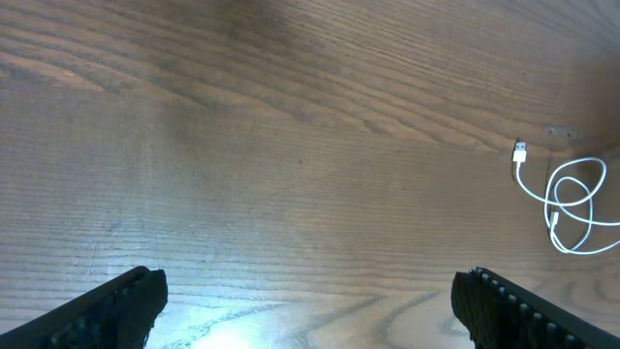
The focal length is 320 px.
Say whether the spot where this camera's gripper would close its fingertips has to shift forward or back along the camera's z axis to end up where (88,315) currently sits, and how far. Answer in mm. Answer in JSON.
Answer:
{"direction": "back", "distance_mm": 31}

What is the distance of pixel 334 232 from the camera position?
0.327 metres

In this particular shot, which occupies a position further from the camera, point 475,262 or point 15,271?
point 475,262

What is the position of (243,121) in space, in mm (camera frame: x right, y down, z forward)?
(-64, -49, 292)

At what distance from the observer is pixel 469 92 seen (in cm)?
39.5

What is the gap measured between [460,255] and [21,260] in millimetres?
434

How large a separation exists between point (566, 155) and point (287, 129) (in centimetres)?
43.7

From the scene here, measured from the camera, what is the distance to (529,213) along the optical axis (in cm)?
43.9

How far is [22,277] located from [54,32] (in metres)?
0.187

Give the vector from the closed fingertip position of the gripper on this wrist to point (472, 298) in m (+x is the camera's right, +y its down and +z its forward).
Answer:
(0.044, -0.001, -0.011)

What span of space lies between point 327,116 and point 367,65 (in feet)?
0.248

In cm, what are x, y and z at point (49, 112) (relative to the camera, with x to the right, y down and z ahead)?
(-20.0, -4.7, 23.8)

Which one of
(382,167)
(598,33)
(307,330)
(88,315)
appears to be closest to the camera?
(88,315)

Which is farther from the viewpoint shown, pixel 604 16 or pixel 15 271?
pixel 604 16

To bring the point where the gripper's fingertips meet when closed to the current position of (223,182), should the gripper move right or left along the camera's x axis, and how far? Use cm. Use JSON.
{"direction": "left", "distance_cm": 8.0}

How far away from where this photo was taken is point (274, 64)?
0.302 metres

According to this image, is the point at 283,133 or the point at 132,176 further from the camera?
the point at 283,133

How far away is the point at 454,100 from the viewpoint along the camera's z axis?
0.386 m

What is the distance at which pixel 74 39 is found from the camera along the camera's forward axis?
243 millimetres

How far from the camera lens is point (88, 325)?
0.063m

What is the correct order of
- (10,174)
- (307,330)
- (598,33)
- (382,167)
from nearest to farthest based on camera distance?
(10,174)
(307,330)
(382,167)
(598,33)

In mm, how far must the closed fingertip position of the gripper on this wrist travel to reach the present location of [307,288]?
236

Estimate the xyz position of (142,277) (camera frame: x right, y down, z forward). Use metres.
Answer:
(-0.045, 0.027, 0.082)

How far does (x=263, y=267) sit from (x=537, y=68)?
46.1 centimetres

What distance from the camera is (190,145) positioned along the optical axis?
27.5 centimetres

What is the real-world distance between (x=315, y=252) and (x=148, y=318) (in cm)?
24.4

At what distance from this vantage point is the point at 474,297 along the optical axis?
83 millimetres
